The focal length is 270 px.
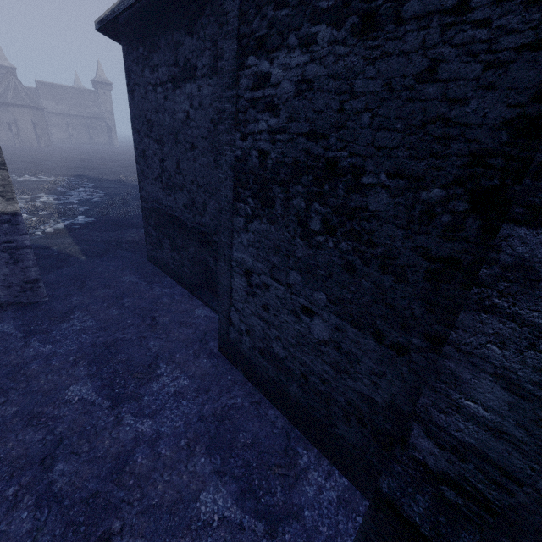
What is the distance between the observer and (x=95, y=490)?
3.78 meters

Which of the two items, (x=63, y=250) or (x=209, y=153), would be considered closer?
(x=209, y=153)

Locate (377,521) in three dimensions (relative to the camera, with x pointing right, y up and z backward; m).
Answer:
(0.89, -2.09, -2.26)

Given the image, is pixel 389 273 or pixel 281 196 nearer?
pixel 389 273

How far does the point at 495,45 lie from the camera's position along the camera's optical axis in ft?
6.31

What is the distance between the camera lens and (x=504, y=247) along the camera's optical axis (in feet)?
4.56

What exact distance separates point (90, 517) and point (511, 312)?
5126 millimetres

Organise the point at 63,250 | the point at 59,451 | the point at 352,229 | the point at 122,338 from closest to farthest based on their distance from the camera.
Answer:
the point at 352,229 < the point at 59,451 < the point at 122,338 < the point at 63,250

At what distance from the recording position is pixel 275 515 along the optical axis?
146 inches

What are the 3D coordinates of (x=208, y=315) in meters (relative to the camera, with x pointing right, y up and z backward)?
(-1.77, -1.27, -7.71)

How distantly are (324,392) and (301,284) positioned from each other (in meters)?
1.68

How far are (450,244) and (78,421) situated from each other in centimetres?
608

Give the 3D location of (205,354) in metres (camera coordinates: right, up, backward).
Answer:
(-1.53, -1.95, -6.32)

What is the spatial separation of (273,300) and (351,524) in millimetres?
3233

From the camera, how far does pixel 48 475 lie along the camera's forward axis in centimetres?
389

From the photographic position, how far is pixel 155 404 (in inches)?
199

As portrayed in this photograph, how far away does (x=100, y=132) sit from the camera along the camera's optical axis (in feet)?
239

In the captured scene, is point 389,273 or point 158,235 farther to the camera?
point 158,235

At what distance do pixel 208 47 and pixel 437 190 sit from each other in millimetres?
5178

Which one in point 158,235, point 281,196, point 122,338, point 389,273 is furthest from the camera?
point 158,235

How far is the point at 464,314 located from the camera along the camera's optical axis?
1.58 metres

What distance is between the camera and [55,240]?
1167 centimetres

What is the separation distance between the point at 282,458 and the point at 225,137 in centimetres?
526
